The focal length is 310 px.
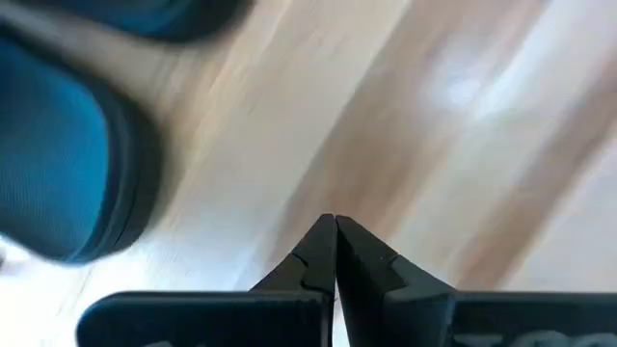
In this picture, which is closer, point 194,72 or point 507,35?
point 507,35

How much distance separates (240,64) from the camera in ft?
0.439

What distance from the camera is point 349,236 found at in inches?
3.36

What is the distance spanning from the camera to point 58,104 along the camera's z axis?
0.118m

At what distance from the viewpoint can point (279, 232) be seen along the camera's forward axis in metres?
0.131

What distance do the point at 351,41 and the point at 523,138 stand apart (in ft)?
0.244

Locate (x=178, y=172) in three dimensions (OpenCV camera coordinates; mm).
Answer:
(-59, -2, 140)

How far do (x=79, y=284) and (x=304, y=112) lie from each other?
0.454ft

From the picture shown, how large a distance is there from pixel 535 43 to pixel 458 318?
11.9 cm

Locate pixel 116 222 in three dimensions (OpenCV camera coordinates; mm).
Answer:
(-79, 18, 125)

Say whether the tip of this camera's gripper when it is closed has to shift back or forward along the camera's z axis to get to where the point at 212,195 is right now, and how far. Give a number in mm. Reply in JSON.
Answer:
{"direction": "forward", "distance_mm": 28}

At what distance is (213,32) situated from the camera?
0.135 metres

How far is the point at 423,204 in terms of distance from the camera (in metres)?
0.120

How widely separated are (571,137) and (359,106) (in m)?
0.076

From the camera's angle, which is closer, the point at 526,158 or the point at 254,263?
the point at 526,158

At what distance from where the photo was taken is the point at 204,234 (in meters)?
0.138

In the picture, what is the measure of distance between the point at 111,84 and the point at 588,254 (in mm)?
209

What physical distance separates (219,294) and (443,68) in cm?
11.7

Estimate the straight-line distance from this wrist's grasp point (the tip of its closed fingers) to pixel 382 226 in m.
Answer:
0.023

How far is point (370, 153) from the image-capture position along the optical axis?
0.406 ft

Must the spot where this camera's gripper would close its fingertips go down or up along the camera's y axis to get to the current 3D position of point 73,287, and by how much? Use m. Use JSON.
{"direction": "down", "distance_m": 0.036}

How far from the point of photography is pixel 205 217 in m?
0.138

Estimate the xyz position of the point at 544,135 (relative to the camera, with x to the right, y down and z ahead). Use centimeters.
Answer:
(8.4, -1.5, 11.2)

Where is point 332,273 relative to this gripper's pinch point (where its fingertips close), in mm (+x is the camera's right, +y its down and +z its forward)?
(-6, 1, -45)

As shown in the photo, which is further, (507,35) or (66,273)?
(66,273)
